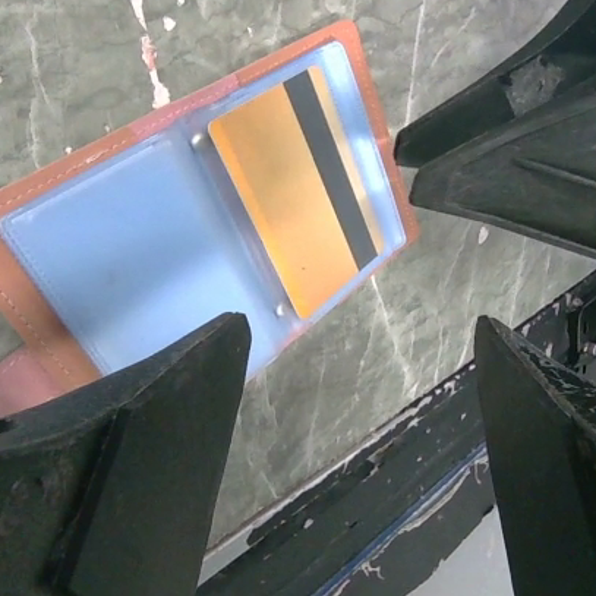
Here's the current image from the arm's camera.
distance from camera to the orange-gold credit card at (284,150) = 21.1 centimetres.
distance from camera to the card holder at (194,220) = 19.1 centimetres.
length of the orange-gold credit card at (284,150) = 8.5 centimetres.
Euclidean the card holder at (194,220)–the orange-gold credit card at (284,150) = 4.3 centimetres.
